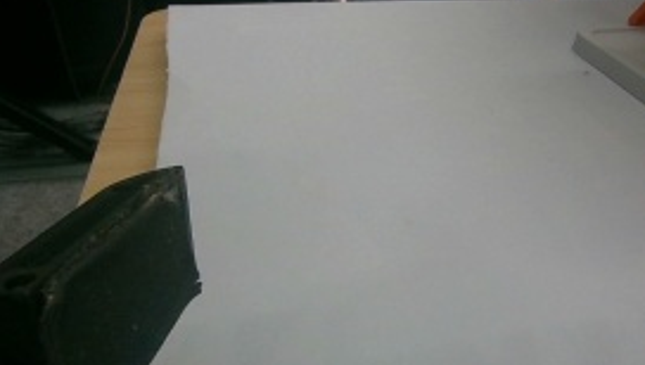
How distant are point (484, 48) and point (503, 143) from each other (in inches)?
4.54

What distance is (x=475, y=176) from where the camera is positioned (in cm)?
21.6

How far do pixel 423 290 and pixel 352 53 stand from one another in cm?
19.0

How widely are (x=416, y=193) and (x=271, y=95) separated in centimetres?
10.6

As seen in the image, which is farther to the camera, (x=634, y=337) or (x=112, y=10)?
(x=112, y=10)

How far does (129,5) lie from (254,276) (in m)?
1.423

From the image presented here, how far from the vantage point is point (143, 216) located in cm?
8.2

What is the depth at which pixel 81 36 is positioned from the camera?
4.622 ft

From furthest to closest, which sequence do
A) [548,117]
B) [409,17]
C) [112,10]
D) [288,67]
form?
[112,10] > [409,17] > [288,67] > [548,117]

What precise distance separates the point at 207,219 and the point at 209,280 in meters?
0.031

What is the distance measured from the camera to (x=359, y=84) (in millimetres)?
285

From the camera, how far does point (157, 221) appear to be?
85 mm

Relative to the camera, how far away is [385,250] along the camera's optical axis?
18.3 centimetres

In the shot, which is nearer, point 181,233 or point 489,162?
point 181,233

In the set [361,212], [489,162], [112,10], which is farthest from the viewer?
[112,10]

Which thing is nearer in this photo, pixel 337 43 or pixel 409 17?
pixel 337 43

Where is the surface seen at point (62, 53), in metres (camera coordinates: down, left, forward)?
(-0.334, 0.662, 1.408)

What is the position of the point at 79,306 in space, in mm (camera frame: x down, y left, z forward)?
(15, 29, 67)

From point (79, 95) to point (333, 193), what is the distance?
1.452 m

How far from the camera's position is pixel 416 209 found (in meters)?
0.199

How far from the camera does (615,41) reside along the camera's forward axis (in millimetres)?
307

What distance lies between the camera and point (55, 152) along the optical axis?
4.553 feet

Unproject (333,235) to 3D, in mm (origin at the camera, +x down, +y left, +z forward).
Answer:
(19, -4, 190)
